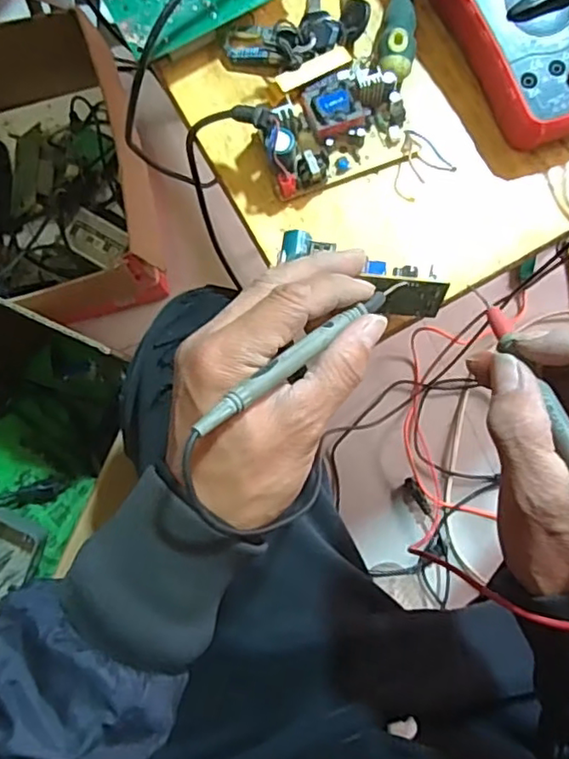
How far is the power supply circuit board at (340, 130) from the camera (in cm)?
39.4
